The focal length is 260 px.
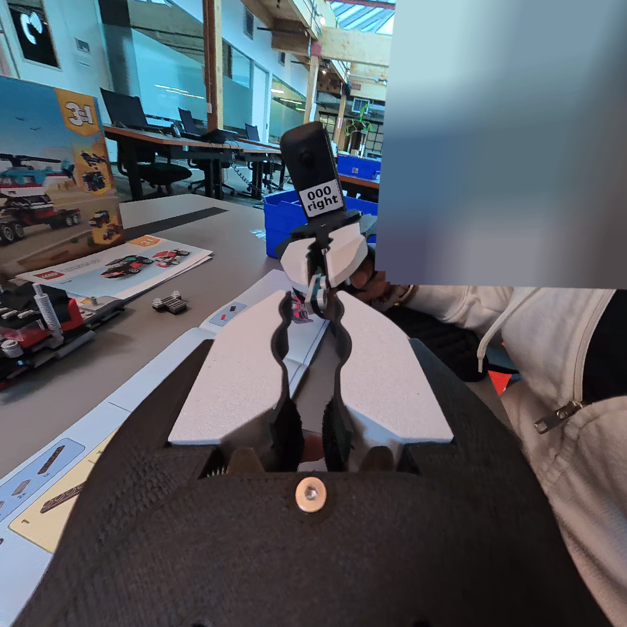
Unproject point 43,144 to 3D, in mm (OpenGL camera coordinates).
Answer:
(-299, 188, -291)

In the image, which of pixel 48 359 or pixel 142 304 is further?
pixel 142 304

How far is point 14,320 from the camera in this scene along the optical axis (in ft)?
0.62

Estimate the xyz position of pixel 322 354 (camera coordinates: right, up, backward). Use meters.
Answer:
(0.010, -0.044, -0.280)

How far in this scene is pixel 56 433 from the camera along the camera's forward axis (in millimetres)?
170

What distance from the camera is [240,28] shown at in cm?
498.9

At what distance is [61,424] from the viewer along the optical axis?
6.91 inches

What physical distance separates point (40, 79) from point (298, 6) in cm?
425.2

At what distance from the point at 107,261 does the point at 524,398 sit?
53.2 centimetres

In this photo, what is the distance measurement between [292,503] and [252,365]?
42 millimetres

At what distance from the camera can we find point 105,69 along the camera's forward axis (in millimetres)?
3964

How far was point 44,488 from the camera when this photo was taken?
0.477 feet

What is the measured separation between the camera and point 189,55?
4404 mm

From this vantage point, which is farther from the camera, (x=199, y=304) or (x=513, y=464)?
(x=199, y=304)

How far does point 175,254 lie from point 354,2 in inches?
270.17

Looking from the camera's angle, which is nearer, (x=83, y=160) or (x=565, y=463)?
(x=565, y=463)

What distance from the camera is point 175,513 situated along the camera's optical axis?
0.05m
